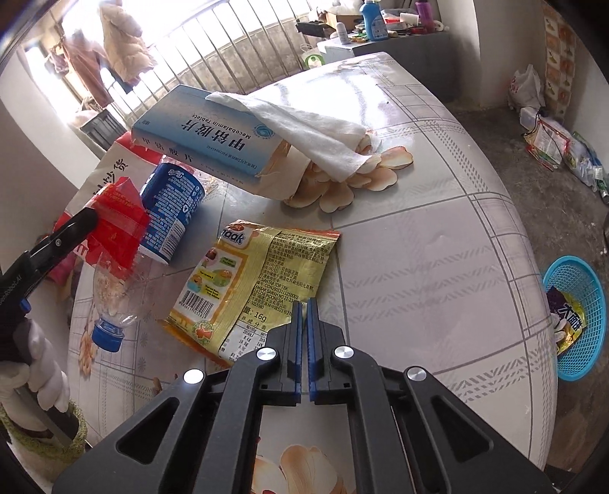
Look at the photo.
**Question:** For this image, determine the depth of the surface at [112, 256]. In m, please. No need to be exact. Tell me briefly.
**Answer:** About 0.13 m.

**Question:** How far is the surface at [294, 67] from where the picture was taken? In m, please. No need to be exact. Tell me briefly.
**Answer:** Looks like 1.72 m.

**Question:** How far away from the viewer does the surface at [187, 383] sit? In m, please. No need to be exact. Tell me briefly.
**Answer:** 0.06 m from the camera.

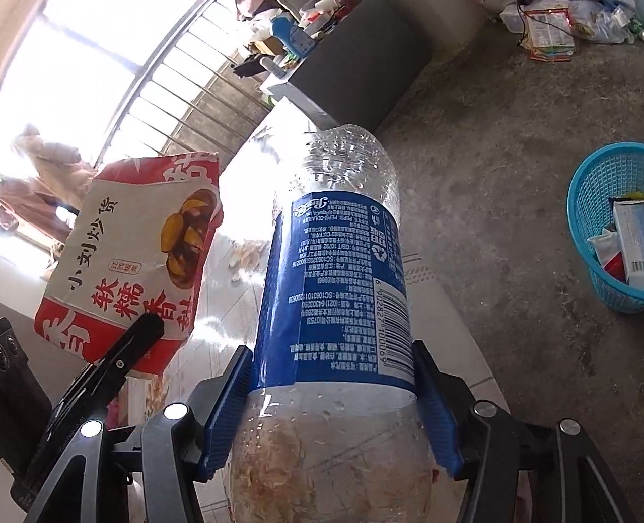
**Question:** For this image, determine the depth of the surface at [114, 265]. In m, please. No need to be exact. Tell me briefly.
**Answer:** About 0.18 m.

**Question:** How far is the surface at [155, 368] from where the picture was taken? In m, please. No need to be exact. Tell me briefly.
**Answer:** Looks like 0.17 m.

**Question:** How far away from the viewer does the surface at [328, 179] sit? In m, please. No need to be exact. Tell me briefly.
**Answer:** 0.13 m from the camera.

